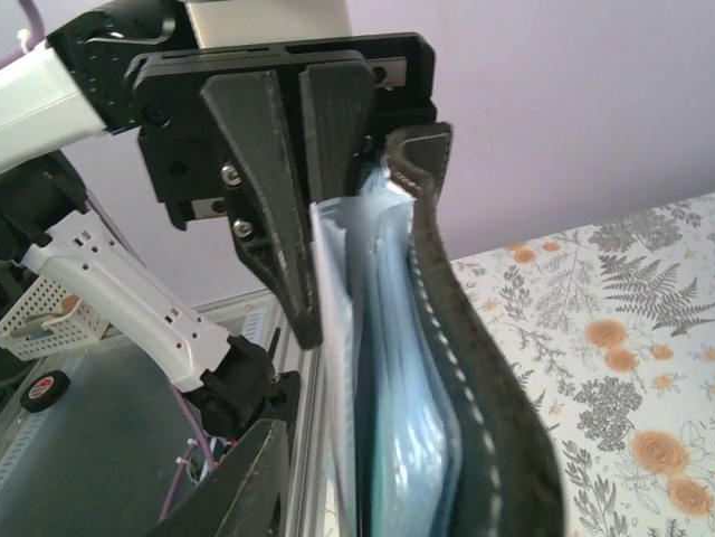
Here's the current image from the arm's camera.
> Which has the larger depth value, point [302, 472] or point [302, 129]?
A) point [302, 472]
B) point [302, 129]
A
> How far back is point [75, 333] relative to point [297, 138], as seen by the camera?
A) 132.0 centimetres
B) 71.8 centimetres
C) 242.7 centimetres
B
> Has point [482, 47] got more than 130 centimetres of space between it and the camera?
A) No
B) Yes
A
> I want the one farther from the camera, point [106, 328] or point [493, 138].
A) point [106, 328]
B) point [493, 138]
A
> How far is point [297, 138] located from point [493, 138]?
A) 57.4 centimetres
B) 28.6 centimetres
A
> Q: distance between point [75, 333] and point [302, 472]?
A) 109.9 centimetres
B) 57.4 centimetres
B
